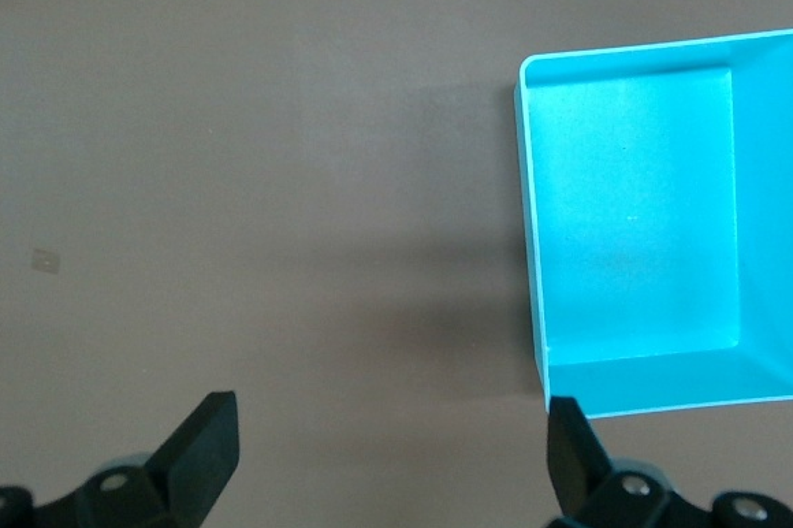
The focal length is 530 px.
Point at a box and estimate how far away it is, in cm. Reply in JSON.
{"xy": [667, 152], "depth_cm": 53.8}
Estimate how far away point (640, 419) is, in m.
0.572
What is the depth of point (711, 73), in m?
0.528
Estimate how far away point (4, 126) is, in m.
0.540
